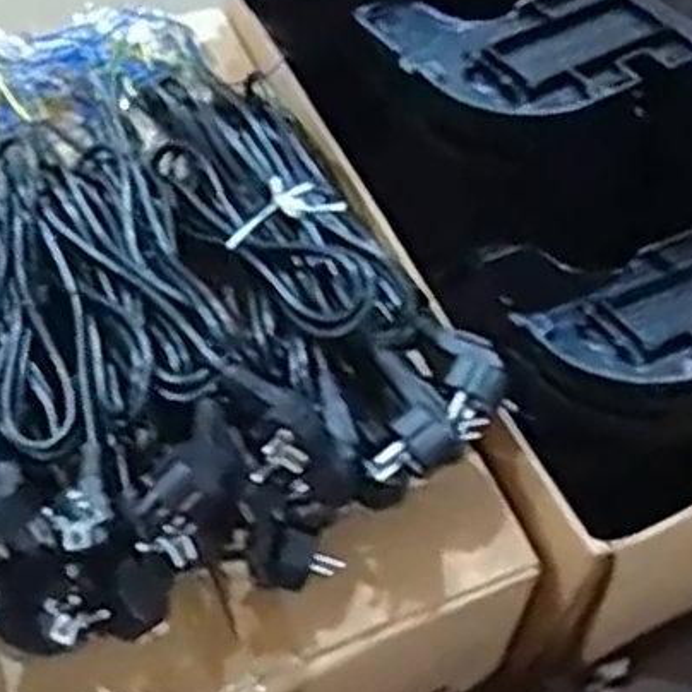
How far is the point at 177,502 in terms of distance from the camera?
22.06 inches

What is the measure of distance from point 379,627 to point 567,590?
0.367 ft

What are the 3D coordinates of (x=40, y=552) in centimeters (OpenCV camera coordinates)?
(-16.3, 11.0, 61.1)

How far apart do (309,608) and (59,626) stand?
5.33 inches

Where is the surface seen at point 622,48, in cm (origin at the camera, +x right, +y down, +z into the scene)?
(18.4, -19.7, 74.4)

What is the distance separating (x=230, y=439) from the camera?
60.5cm

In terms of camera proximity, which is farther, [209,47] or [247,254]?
[209,47]

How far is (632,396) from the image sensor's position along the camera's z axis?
684 millimetres

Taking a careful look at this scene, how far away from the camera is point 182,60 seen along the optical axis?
2.889 ft

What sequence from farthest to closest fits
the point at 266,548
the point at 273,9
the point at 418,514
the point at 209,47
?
the point at 209,47 > the point at 273,9 > the point at 418,514 > the point at 266,548

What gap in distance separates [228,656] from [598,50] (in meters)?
0.447

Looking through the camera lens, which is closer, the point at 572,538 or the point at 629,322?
the point at 572,538

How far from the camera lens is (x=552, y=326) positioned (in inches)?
28.08

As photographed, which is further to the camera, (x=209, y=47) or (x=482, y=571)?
(x=209, y=47)

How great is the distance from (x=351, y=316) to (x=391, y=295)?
0.148 feet

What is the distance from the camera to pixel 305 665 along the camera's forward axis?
0.610 meters

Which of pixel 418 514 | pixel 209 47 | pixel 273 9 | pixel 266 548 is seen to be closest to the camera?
pixel 266 548

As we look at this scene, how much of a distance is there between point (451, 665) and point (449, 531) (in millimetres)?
97

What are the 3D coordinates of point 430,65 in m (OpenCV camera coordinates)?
(0.055, -0.183, 0.733)

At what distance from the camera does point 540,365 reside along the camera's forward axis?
0.708 m

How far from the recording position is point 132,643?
2.011ft

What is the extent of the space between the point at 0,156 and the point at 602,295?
40.8 centimetres

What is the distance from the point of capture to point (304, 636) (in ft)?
2.034
